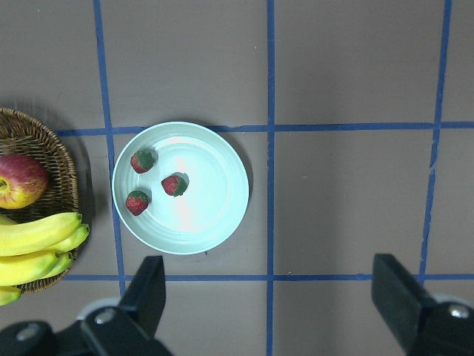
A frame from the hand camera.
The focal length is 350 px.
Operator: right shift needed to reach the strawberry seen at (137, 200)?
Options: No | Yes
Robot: No
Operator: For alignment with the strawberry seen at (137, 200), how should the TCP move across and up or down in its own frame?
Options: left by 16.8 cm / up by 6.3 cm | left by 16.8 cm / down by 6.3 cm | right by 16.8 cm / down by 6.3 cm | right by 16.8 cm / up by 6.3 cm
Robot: left by 16.8 cm / down by 6.3 cm
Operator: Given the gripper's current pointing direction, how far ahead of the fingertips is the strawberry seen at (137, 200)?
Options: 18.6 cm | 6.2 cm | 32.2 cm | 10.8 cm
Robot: 32.2 cm
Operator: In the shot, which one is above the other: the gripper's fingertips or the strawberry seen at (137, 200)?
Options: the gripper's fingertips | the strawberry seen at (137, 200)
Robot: the strawberry seen at (137, 200)
